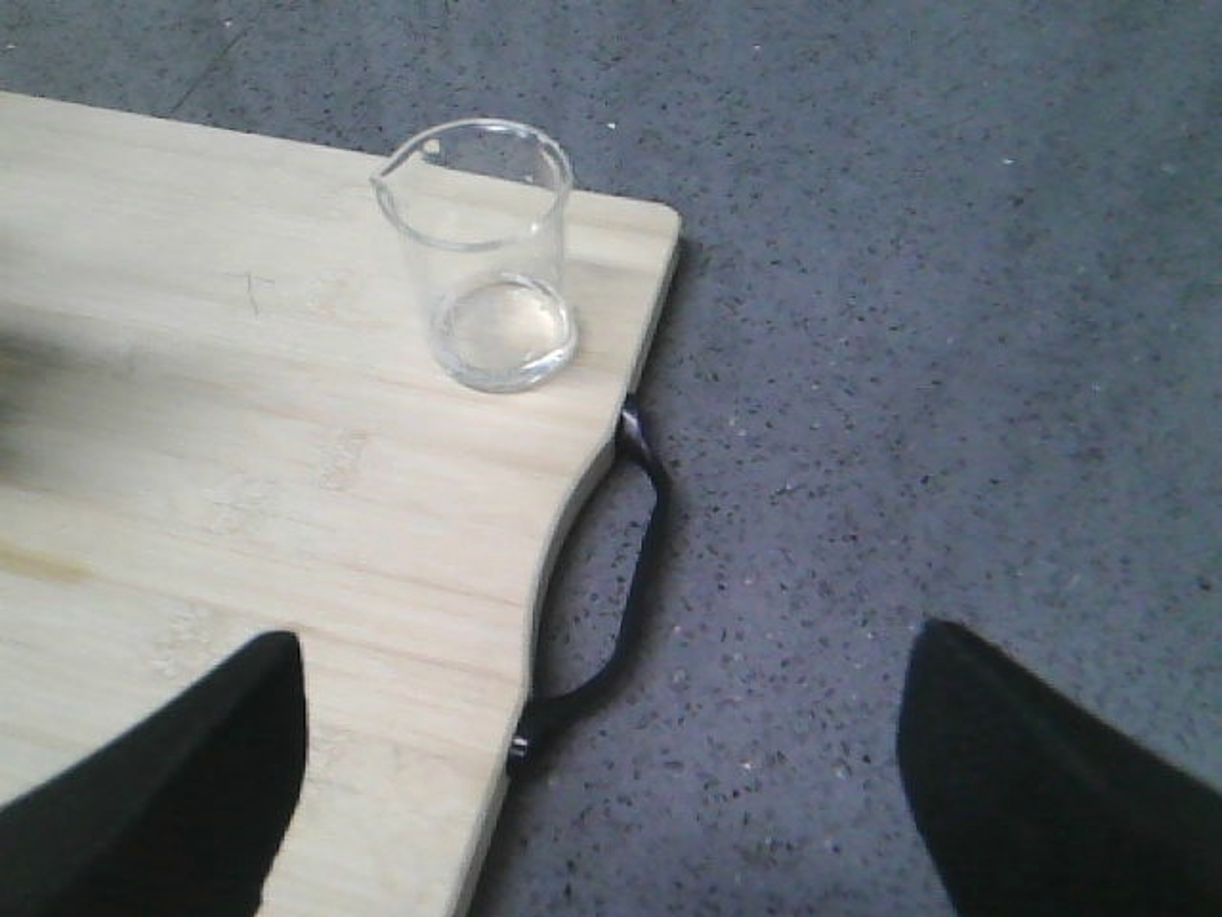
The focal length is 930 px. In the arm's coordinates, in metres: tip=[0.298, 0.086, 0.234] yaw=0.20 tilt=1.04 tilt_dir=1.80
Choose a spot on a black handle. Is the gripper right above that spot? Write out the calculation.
Black handle: pixel (545, 715)
Where the gripper would land: (652, 912)
Error right in the picture: about -0.023 m
Error up in the picture: about 0.039 m
Picture right, in the arm's axes = (cos(yaw), sin(yaw)) = (cos(0.20), sin(0.20)) = (0.980, 0.199)
Picture up, in the arm's axes = (-sin(yaw), cos(yaw)) = (-0.199, 0.980)
Move = error right * picture right + error up * picture up = -0.023 * (0.980, 0.199) + 0.039 * (-0.199, 0.980) = (-0.030, 0.034) m
New position = tip + move = (0.298, 0.086) + (-0.030, 0.034) = (0.268, 0.120) m
Distance to move = sqrt((-0.030)^2 + 0.034^2) = 0.045 m
Lined up (within 0.02 m)? 0.045 >= 0.02, so no
